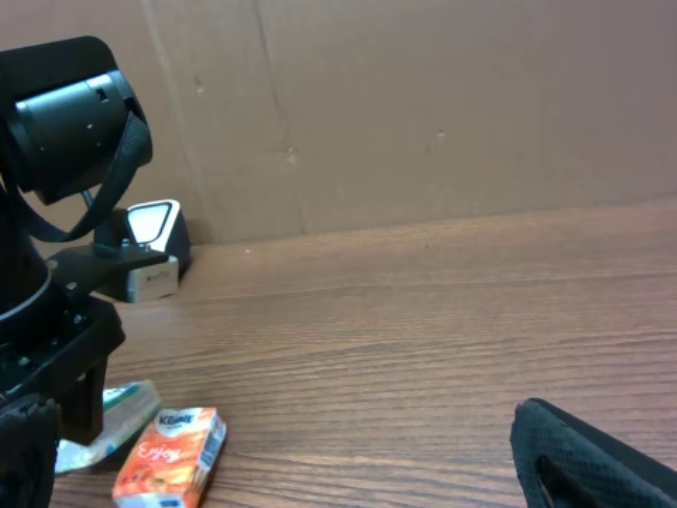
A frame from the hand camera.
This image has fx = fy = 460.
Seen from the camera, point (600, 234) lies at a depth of 520 mm.
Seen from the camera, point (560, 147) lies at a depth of 564 mm.
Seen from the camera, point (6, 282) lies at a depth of 198 mm.
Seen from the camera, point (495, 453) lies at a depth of 295 mm.
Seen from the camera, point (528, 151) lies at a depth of 571 mm.
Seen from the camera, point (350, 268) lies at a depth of 542 mm.
